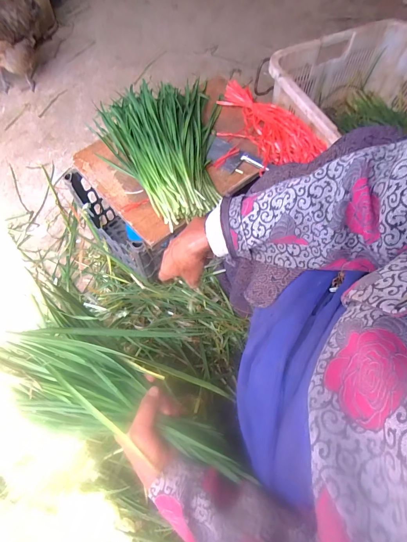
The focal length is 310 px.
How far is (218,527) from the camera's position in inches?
12.54

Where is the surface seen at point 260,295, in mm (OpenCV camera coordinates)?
(83, 35, 442)

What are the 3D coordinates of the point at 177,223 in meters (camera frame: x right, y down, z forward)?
(-0.059, -0.106, 0.680)

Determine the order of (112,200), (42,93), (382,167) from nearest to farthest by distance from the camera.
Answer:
(382,167) < (112,200) < (42,93)

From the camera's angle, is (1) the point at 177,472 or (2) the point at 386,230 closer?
(2) the point at 386,230

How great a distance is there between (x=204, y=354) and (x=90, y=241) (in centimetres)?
56.0

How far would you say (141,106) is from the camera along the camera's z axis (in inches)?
30.45

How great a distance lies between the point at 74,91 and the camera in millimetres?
1432

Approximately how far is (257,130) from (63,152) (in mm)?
832

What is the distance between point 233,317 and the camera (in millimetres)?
762

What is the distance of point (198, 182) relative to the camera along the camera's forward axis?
0.69 metres

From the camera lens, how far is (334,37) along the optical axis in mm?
881

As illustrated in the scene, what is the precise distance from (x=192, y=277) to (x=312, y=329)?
0.623 feet

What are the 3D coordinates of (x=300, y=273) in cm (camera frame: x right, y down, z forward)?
(13.2, 0.3, 41.5)

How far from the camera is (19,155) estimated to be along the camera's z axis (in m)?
1.22

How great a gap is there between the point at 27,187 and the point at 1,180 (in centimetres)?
11.7

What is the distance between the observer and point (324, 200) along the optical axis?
34.9cm

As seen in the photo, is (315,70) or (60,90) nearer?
(315,70)

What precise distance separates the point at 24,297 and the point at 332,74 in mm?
1218

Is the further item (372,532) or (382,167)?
(382,167)

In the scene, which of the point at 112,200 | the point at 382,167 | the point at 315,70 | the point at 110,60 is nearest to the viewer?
the point at 382,167

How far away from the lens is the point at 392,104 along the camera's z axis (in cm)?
103.9

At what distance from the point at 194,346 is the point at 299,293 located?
0.39m
